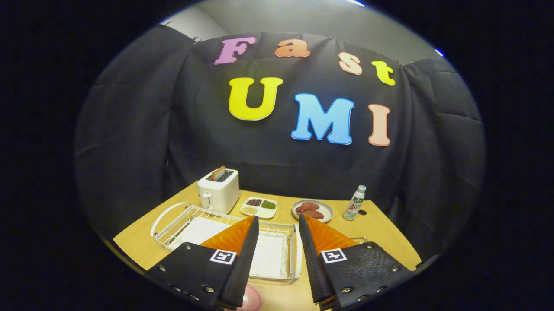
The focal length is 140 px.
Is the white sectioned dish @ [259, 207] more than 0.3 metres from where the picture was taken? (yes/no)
yes
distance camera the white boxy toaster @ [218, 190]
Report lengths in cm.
~46.5 centimetres
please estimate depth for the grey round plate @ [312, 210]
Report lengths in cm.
~61.4 centimetres
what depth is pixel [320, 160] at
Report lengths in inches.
~30.6 inches
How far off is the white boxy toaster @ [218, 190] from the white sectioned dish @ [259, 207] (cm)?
~22.1 centimetres
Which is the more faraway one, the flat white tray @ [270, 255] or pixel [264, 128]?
pixel [264, 128]
